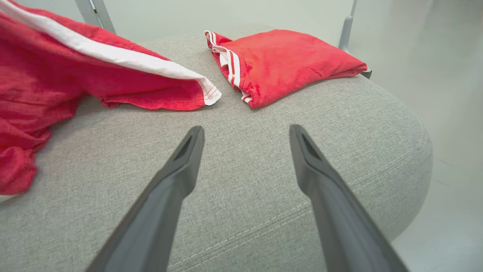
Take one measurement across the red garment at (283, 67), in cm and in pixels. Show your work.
Actual size ≈ 22.9 cm
Opposite edges: (220, 69), (366, 66)
Size in the image = sqrt((366 - 220)^2 + (69 - 66)^2) = 146 px
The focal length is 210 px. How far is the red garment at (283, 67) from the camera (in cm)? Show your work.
Distance from the camera = focal length * actual size / size in the image = 210 * 22.9 / 146 = 32.9 cm
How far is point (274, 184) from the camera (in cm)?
20.5
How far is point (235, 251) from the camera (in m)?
0.180
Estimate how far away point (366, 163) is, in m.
0.230
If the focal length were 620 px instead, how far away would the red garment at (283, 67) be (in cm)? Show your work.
Distance from the camera = focal length * actual size / size in the image = 620 * 22.9 / 146 = 97.2 cm
